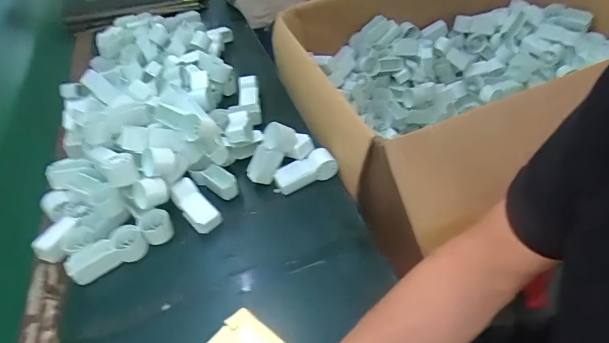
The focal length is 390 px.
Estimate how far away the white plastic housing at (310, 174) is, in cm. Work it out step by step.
Edges: (277, 188), (333, 158)
True span ≈ 9.4 cm
Apparent span = √((333 - 277)² + (188 - 158)²) = 64 px
Depth = focal length × true span / apparent span = 390 × 9.4 / 64 = 57.3 cm
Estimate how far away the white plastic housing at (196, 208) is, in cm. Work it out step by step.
Edges: (174, 183), (214, 228)
True span ≈ 8.3 cm
Apparent span = √((214 - 174)² + (228 - 183)²) = 60 px
Depth = focal length × true span / apparent span = 390 × 8.3 / 60 = 54.0 cm
